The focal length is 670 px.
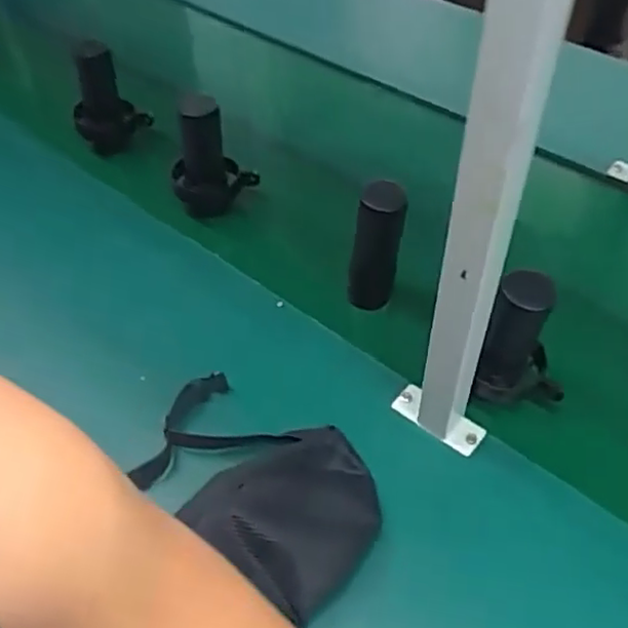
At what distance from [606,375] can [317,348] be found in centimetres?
34.0

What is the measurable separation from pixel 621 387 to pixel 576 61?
820 mm

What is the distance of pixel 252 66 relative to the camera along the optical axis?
4.876 feet

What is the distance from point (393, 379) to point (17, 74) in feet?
4.405

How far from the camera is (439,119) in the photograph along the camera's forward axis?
4.058 feet

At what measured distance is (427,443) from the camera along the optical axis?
2.347 feet

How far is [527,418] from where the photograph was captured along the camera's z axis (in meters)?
0.749

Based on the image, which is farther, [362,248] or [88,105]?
[88,105]

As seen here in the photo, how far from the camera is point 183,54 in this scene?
165.2 centimetres

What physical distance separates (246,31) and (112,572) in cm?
133.6

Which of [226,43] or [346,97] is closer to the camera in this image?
[346,97]

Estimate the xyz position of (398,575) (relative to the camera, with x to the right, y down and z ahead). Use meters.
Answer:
(0.084, 0.259, 0.662)

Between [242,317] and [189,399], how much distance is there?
0.516ft

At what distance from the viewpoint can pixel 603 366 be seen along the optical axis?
783 millimetres

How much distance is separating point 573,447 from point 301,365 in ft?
1.046

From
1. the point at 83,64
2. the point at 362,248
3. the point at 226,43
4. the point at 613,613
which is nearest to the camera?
the point at 613,613

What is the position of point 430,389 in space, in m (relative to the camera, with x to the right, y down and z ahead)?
(0.120, 0.078, 0.689)

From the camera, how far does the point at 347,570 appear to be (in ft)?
2.006

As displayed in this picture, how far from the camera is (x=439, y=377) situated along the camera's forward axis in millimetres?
664

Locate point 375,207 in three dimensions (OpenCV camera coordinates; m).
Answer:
(0.069, -0.119, 0.748)

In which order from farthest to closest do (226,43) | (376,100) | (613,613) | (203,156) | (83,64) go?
(226,43), (376,100), (83,64), (203,156), (613,613)

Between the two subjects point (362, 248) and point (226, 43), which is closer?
point (362, 248)

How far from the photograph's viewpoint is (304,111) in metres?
1.497
